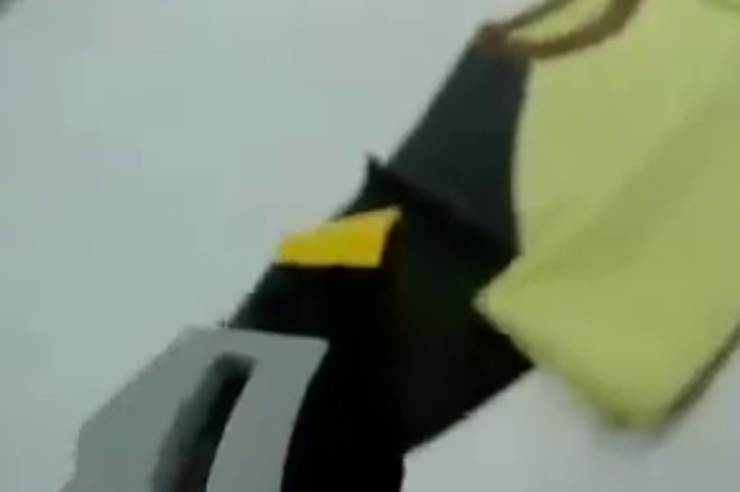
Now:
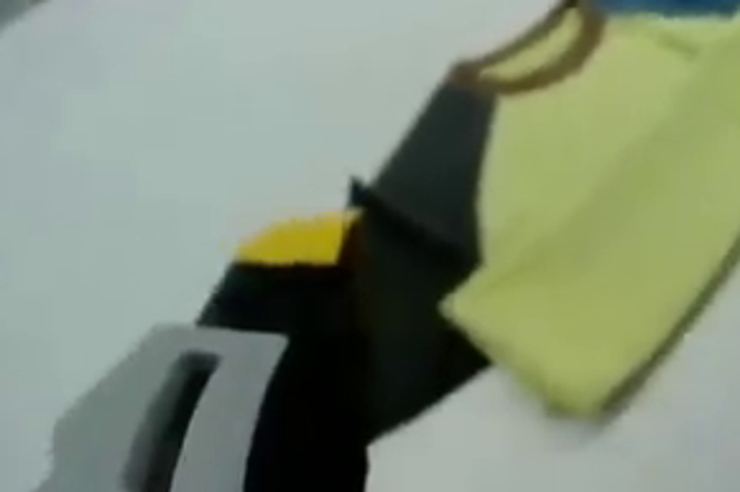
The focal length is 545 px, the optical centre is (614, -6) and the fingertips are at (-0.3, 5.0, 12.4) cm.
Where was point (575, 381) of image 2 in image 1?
[631, 385]
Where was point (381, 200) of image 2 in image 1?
[402, 178]
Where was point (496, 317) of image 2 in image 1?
[536, 312]
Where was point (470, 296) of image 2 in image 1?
[507, 289]
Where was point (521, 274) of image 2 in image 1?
[565, 263]
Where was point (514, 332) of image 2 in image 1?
[557, 330]
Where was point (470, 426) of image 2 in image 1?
[515, 435]
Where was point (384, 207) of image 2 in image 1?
[406, 187]
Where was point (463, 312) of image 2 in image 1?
[498, 307]
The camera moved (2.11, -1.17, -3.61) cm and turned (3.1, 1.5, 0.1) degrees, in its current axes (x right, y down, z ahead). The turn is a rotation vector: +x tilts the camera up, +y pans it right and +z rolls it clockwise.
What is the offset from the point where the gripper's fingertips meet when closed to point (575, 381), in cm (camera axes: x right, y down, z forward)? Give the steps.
Same point in image 1: (631, 385)
Lens distortion: too large to triangulate
Depth ≈ 21.0 cm
Right of the camera ≈ -1.8 cm
Down from the camera ≈ 18.4 cm
From the fingertips = (right, down, depth) − fingertips = (-1.8, 18.4, 21.0) − (-0.3, 5.0, 12.4) = (-1.5, 13.4, 8.6) cm
Between the fingers? no
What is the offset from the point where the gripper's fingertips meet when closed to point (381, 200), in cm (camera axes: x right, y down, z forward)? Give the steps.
Same point in image 1: (402, 178)
Lens distortion: too large to triangulate
Depth ≈ 29.5 cm
Right of the camera ≈ -14.3 cm
Down from the camera ≈ 12.6 cm
From the fingertips = (right, down, depth) − fingertips = (-14.3, 12.6, 29.5) − (-0.3, 5.0, 12.4) = (-14.0, 7.6, 17.1) cm
Between the fingers? no
